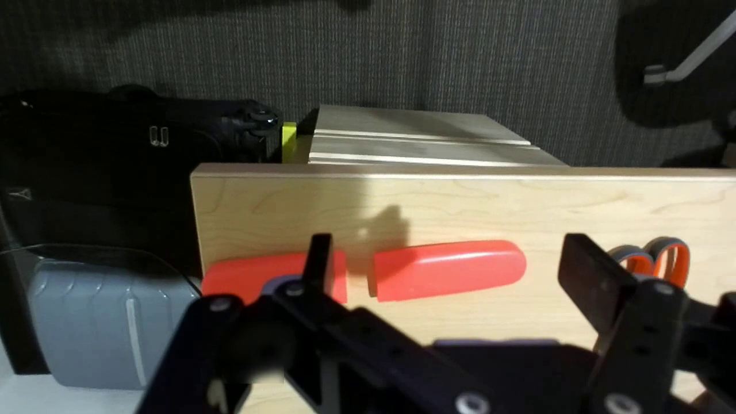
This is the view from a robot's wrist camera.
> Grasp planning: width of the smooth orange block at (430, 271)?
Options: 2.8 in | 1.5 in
1.5 in
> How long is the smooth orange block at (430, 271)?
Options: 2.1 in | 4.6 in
4.6 in
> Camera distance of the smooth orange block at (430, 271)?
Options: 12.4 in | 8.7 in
12.4 in
